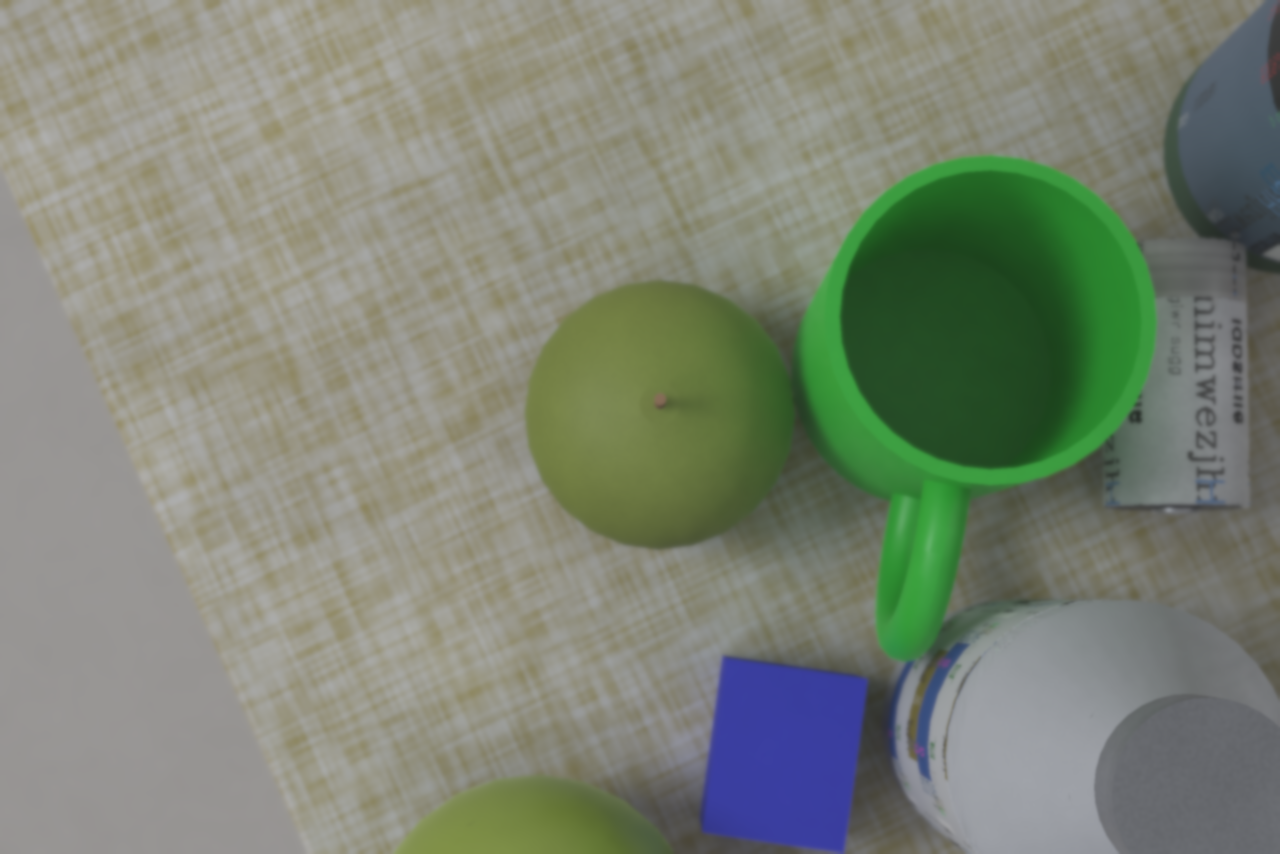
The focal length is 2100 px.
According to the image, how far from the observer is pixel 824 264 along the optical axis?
511 mm

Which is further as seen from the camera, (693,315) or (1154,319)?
(693,315)

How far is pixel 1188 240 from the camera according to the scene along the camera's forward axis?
0.48 meters

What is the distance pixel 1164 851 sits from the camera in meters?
0.32

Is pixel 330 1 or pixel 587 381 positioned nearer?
pixel 587 381

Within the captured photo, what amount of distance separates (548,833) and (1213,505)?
16.7 centimetres

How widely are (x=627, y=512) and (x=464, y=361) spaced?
0.07 meters

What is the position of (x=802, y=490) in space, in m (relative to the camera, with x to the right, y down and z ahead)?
(0.039, 0.015, 0.507)

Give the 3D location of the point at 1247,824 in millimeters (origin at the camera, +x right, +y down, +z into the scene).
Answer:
(92, 60, 318)

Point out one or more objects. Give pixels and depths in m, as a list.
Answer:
- block (782, 754): 0.471 m
- mug (968, 358): 0.505 m

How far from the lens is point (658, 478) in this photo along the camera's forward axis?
454mm

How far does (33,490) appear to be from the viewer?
113.3 cm

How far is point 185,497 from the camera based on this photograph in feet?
1.67

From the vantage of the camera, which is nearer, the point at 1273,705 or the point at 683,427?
the point at 1273,705

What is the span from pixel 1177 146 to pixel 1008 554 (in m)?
0.10

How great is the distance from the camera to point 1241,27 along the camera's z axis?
46.4 cm

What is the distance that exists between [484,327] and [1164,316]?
0.16 metres

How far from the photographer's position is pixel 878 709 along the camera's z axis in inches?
19.79
